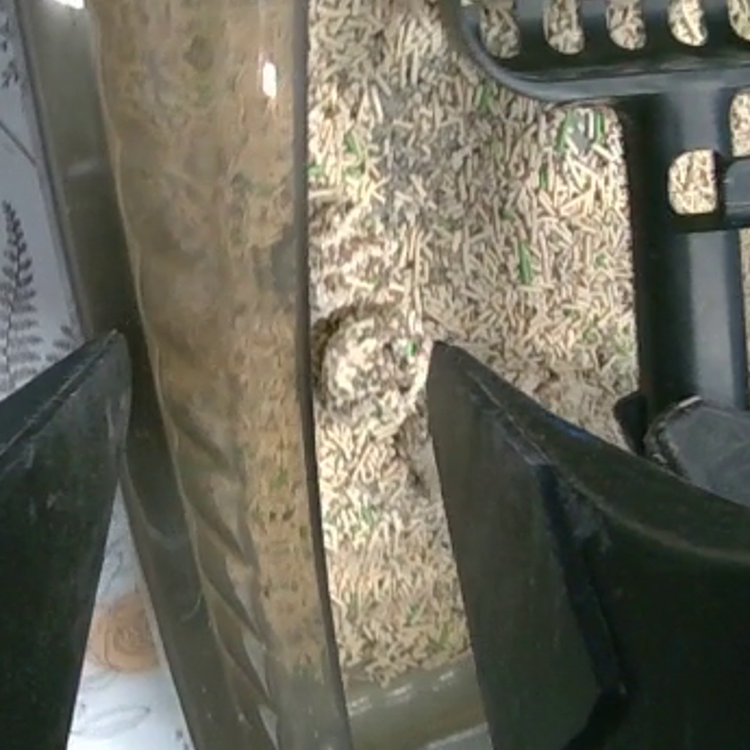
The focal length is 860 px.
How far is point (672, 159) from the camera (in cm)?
17.9
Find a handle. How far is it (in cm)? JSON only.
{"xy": [685, 257], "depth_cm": 17.8}
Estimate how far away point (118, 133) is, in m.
0.133
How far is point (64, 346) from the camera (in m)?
0.215
